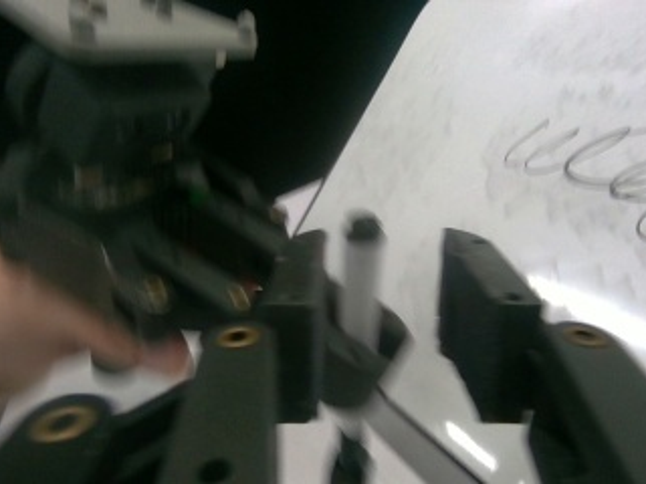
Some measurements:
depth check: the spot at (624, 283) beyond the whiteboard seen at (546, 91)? no
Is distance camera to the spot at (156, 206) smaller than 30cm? yes
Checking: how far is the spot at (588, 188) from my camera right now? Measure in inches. 8.4in
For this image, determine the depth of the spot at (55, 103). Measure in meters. 0.128m
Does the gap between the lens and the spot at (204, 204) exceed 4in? yes
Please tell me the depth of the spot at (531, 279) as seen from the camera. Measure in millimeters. 217mm
